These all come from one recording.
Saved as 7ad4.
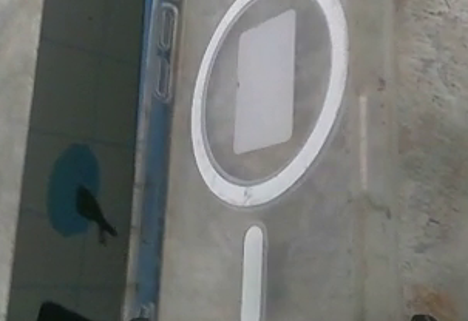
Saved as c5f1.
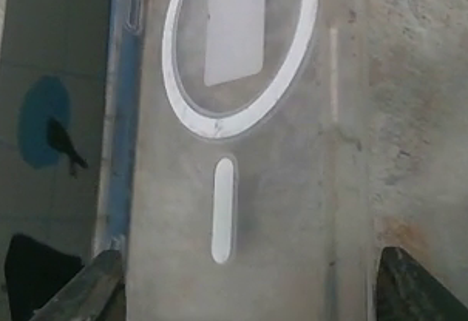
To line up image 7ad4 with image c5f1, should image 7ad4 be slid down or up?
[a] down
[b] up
b
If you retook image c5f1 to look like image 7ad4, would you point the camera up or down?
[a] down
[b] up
b
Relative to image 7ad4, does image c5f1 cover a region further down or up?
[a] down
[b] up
a
